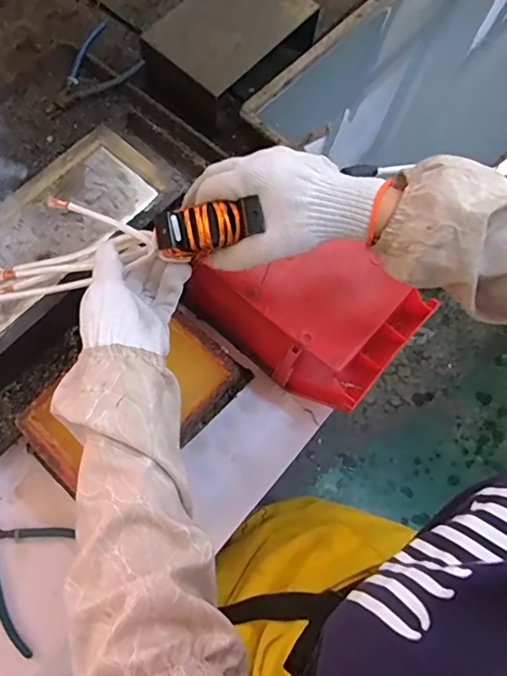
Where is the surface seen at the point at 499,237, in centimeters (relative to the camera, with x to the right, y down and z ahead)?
(17.0, -7.1, 39.2)

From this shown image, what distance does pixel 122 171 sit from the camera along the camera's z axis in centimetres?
58.8

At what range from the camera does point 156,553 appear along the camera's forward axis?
1.071ft

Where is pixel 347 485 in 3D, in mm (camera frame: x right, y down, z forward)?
(227, 372, 1350)

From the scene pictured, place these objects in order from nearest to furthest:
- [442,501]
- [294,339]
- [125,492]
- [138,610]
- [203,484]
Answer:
[138,610] < [125,492] < [294,339] < [203,484] < [442,501]

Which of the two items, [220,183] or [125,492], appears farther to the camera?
[220,183]

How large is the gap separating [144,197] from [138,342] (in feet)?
0.812

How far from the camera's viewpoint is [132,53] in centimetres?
77.8

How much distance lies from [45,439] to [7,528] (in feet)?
0.379

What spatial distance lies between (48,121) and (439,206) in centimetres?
56.7

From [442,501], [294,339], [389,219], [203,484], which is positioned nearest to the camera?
[389,219]

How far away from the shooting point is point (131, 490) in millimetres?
332

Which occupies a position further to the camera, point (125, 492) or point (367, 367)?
point (367, 367)

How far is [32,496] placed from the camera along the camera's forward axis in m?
0.532

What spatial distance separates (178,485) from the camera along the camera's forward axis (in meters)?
0.374

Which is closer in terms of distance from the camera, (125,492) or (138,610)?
(138,610)

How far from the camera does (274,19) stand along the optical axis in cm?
70.2

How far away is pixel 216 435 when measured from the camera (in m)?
0.576

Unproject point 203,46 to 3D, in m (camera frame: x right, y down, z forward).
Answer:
(-0.070, -0.390, 0.693)

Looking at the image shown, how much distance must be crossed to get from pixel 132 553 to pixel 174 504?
49 mm

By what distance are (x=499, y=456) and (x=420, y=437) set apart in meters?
0.187

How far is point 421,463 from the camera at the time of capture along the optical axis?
139.1 centimetres

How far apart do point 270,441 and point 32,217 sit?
363 millimetres
